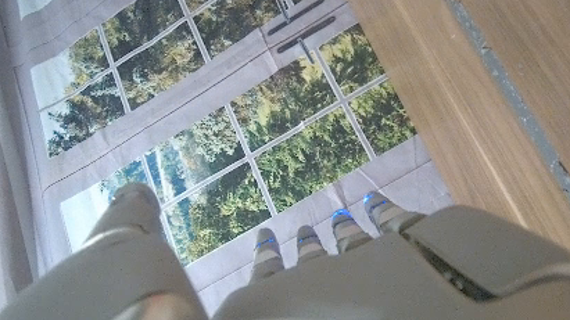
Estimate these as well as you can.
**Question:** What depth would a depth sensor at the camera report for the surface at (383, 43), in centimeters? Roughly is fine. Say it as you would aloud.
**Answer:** Fifty-one centimetres

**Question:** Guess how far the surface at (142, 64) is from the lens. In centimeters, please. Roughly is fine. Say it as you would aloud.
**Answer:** Sixty-nine centimetres

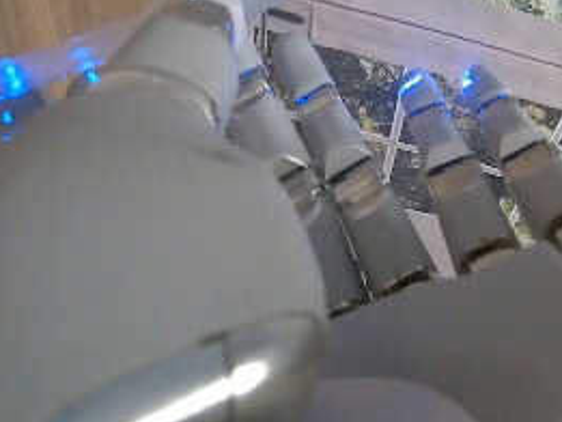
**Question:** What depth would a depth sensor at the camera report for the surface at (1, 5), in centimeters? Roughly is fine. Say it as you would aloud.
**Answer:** Thirty-nine centimetres

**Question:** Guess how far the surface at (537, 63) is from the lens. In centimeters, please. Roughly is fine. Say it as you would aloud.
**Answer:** Forty-seven centimetres

